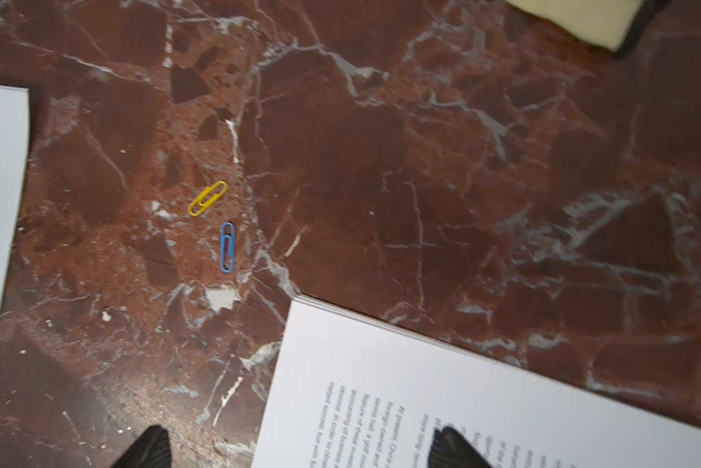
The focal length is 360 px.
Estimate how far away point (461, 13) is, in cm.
20.7
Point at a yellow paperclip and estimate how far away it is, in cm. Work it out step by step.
Pixel: (204, 199)
Endpoints: (189, 213), (225, 182)
Span in pixels = √((225 − 189)² + (213 − 182)²) = 48 px
True span ≈ 2.9 cm
Depth = focal length × true span / span in pixels = 360 × 2.9 / 48 = 21.8 cm
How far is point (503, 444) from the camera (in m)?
0.183
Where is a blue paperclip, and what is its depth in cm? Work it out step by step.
Pixel: (230, 226)
Endpoints: (227, 222), (227, 272)
Span in pixels = 272 − 222 = 50 px
True span ≈ 2.9 cm
Depth = focal length × true span / span in pixels = 360 × 2.9 / 50 = 20.9 cm
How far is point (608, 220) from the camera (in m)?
0.184
